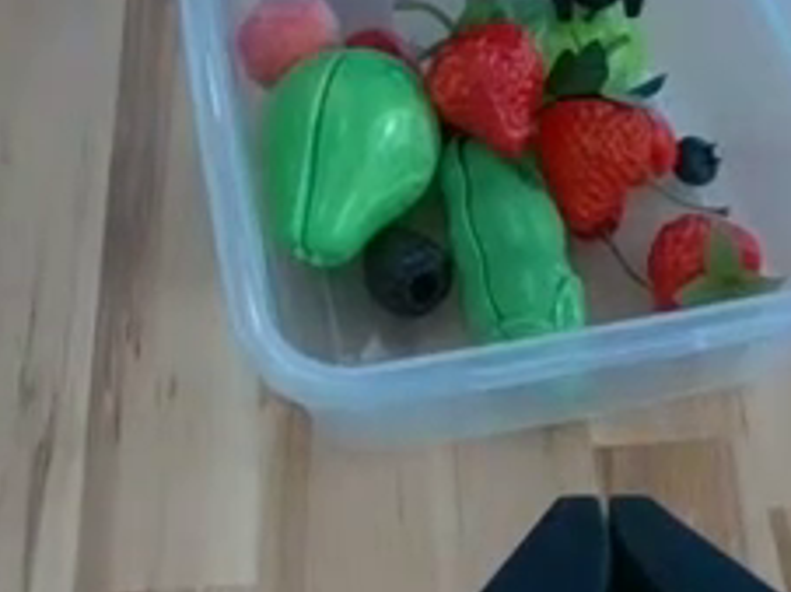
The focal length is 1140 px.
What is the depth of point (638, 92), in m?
0.355
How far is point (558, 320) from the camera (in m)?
0.299
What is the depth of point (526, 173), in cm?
32.3
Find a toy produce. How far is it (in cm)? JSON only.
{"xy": [351, 134], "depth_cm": 30.3}
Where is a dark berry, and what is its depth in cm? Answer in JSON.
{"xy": [404, 260], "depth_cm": 31.5}
